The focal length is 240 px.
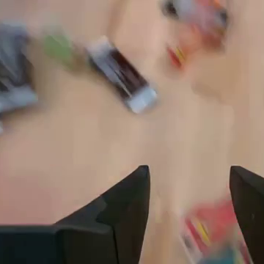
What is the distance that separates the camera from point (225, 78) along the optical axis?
0.232m

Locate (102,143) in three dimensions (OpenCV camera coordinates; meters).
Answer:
(-0.024, 0.009, 0.204)

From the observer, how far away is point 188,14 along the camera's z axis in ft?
0.852

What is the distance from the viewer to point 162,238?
6.93 inches

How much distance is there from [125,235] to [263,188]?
4.7 centimetres

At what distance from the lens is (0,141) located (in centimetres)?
20.3

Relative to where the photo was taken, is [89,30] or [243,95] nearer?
[243,95]

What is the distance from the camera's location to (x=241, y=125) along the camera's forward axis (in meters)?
0.213

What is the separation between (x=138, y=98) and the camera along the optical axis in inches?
8.39

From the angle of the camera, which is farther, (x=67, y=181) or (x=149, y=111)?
(x=149, y=111)

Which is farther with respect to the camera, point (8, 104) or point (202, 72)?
point (202, 72)

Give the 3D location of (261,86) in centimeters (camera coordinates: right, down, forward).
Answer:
(13.5, -4.8, 23.1)

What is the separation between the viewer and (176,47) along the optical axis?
0.784ft

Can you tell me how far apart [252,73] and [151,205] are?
17.2 cm

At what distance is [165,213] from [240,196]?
10.4cm

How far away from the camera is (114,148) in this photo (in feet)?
0.665
